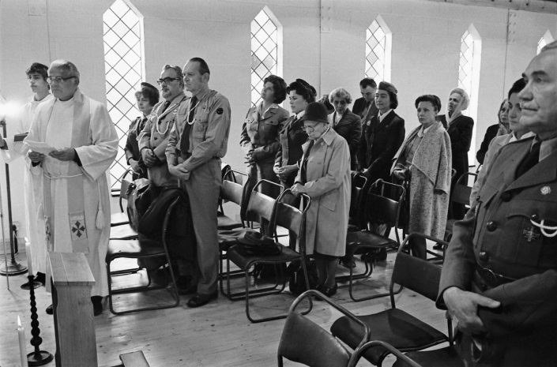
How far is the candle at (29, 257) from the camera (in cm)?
274.0
